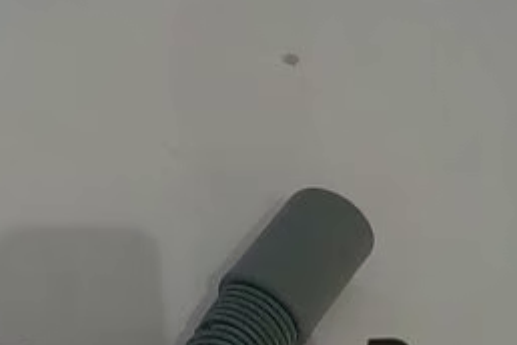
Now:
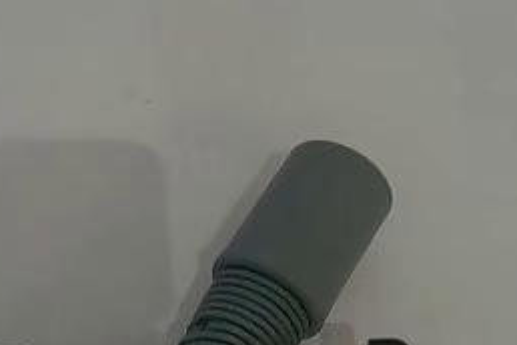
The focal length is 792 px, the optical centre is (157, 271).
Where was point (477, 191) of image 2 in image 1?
[448, 241]
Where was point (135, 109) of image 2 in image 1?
[162, 154]
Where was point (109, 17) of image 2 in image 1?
[145, 77]
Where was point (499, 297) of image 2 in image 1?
[462, 330]
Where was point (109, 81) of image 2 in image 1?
[142, 130]
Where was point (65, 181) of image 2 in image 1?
[99, 209]
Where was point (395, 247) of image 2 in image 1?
[375, 283]
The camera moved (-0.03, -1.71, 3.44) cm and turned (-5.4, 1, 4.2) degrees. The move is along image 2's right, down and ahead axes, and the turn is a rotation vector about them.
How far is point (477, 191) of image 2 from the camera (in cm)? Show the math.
Same point in image 1: (448, 241)
Lens distortion: small
With the camera's turn undone = (448, 241) rotated by (5.4, -1, -4.2) degrees = (429, 145)
Shift in x = 429 − 477 = -48 px
Pixels from centre = 429 − 157 = 272 px
Depth = (focal length × move right − pixels from centre × move ahead) / shift = (792 × (-0.03) − 272 × 3.44) / (-48) = (-23.76 − 935.68) / (-48) = -959.44 / (-48) = 20.0 cm
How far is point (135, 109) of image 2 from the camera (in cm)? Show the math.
Same point in image 1: (162, 154)
Lens distortion: small
With the camera's turn undone = (162, 154) rotated by (5.4, -1, -4.2) degrees = (137, 77)
Shift in y = 77 − 109 = -32 px
Pixels from centre = 77 − 271 = -194 px
Depth = (focal length × move down − pixels from centre × move ahead) / shift = (792 × (-1.71) − (-194) × 3.44) / (-32) = (-1354.32 − (-667.36)) / (-32) = -686.96 / (-32) = 21.5 cm
